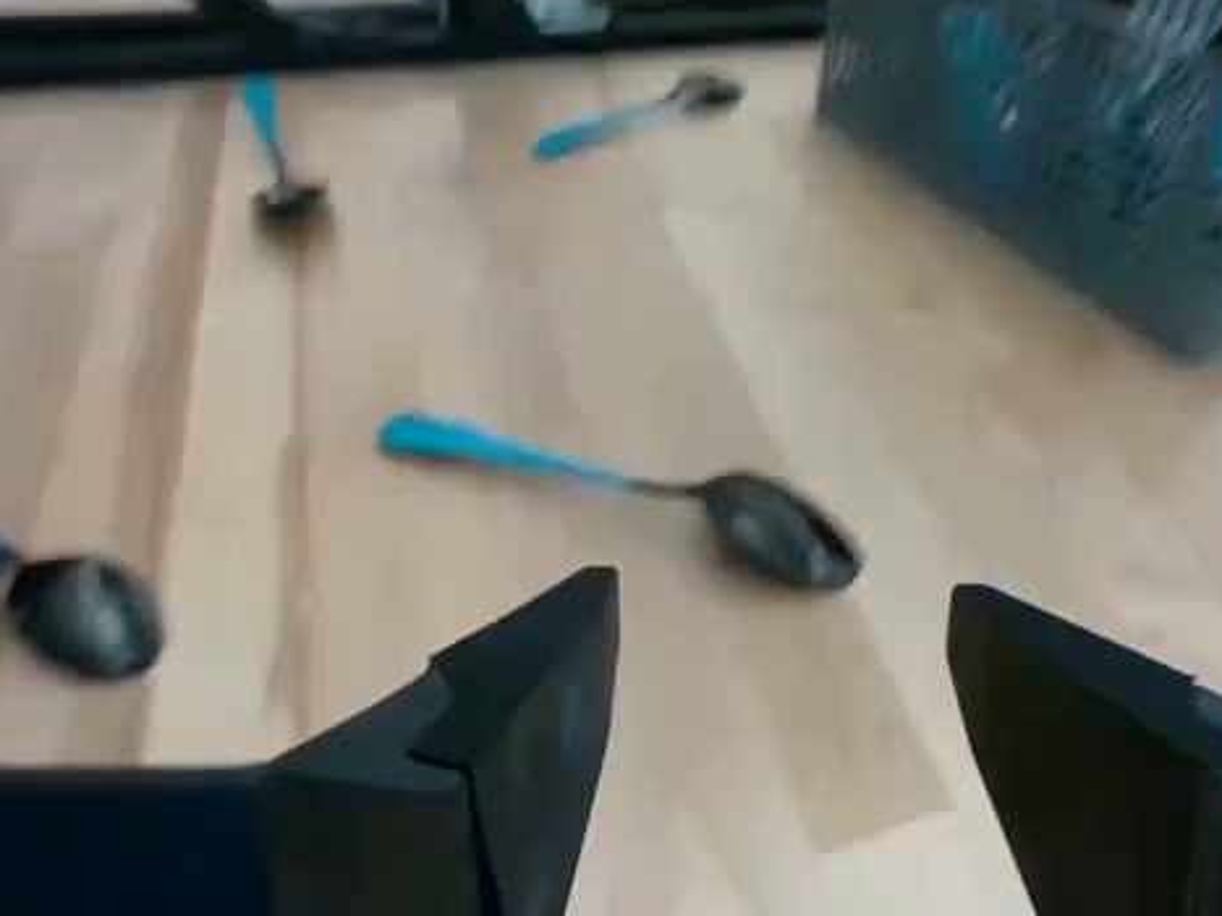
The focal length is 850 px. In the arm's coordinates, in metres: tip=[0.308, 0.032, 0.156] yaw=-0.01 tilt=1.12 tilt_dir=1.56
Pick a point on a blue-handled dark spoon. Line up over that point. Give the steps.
Blue-handled dark spoon: at (773, 529)
Where the gripper would land: below the image
Gap right in the image ≈ 0.012 m
Gap up in the image ≈ 0.132 m
Image right, in the arm's axes = (cos(yaw), sin(yaw)) = (cos(-0.01), sin(-0.01)) = (1.000, -0.010)
Image up, in the arm's axes = (-sin(yaw), cos(yaw)) = (0.010, 1.000)
Move = gap right · image right + gap up · image up = 0.012 · (1.000, -0.010) + 0.132 · (0.010, 1.000) = (0.013, 0.132) m
Goal = tip + move = (0.308, 0.032) + (0.013, 0.132) = (0.321, 0.164) m
Distance to move = √(0.013² + 0.132²) = 0.133 m
Already lined up (within 0.02 m)? 0.133 ≥ 0.02, so no
